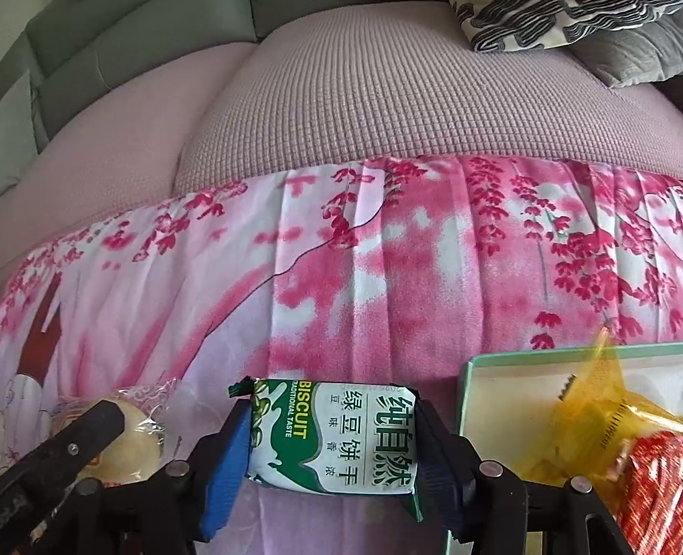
> Please report the distance between the lens and the green-and-white biscuit pack near <340, 439>. No need to be exact. Answer in a sentence.
The green-and-white biscuit pack near <340, 439> appears at a camera distance of 10 cm.
> Report the depth value at the yellow packet near <589, 408>. No need to be exact. Answer in a sentence.
The distance from the camera to the yellow packet near <589, 408> is 9 cm.
> The surface at <383, 62> is it farther from camera than the surface at <146, 368>? (Y/N)
Y
> Where along the depth axis is the surface at <180, 430>, counting from the camera? No need to be exact. Answer in a sentence.
The distance from the camera to the surface at <180, 430> is 15 cm.
> depth from camera for the surface at <490, 185>
No need to be exact. Answer in a sentence.
The distance between the lens and the surface at <490, 185> is 20 cm.
> Tell me how far into the scene the surface at <220, 67> sits, measured from the camera. No need to be exact. Answer in a sentence.
The image puts the surface at <220, 67> at a depth of 51 cm.
